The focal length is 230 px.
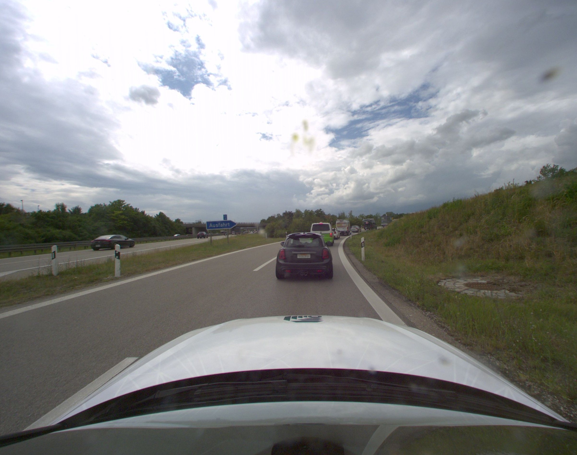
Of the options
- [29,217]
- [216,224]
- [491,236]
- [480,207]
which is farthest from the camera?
[29,217]

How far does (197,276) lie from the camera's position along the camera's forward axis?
7.84 meters

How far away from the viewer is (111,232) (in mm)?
62770

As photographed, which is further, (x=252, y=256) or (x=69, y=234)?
(x=69, y=234)

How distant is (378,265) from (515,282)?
3.92 m

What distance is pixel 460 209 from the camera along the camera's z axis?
13.2m

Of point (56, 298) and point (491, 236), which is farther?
point (491, 236)

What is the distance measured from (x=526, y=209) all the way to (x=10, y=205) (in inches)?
3940

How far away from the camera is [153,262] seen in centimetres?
1213

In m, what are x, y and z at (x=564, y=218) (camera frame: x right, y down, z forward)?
(8.19, -0.25, 6.48)

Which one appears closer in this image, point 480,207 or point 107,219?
point 480,207

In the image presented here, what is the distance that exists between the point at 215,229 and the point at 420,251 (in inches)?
844

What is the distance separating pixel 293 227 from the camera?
54.0 meters

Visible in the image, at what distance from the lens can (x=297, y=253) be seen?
6852 mm

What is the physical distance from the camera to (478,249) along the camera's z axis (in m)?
8.21

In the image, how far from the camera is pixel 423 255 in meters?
11.3

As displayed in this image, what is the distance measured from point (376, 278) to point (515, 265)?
12.2 ft

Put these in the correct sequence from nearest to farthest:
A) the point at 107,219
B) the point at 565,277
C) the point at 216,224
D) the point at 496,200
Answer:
the point at 565,277 < the point at 496,200 < the point at 216,224 < the point at 107,219

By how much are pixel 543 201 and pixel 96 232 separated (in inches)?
2923

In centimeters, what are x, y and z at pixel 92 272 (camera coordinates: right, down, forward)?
(-737, 169, 914)

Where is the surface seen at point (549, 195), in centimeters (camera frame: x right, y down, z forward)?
(955, -116, 801)

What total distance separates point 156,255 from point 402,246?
15.9 meters

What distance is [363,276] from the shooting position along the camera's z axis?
291 inches
